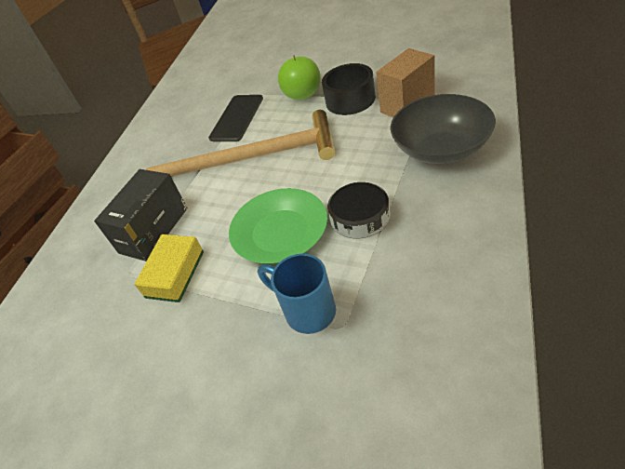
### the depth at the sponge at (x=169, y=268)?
661 mm.

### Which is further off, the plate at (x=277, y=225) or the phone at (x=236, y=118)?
The phone.

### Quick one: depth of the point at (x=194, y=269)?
695 mm.

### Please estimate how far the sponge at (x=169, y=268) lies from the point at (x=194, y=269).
44 mm.

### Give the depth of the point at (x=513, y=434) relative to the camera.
484 mm.

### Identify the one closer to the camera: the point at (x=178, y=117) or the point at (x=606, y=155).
The point at (x=178, y=117).

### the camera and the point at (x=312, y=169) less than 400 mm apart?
Nope.

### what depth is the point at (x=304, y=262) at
590 mm.

